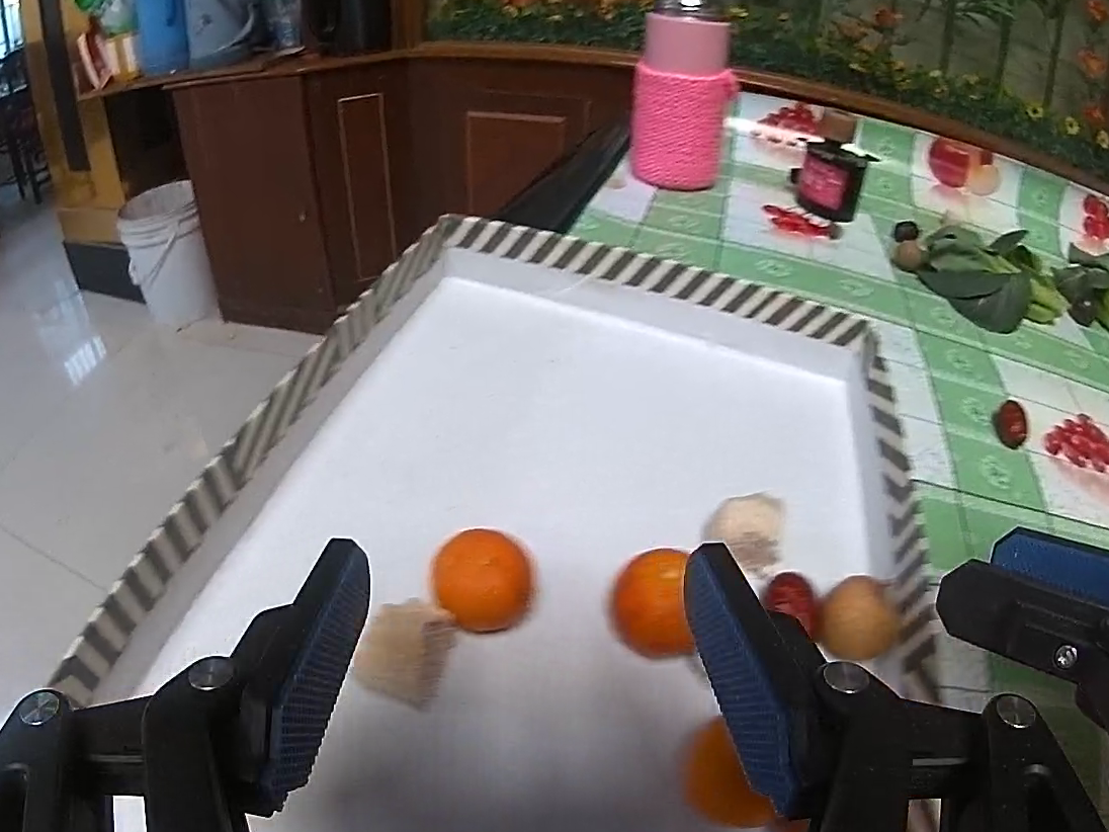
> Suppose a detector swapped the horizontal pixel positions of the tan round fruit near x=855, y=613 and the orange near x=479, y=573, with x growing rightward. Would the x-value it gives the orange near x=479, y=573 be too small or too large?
Too large
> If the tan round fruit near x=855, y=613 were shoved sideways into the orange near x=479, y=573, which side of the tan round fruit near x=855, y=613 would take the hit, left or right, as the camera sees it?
Left
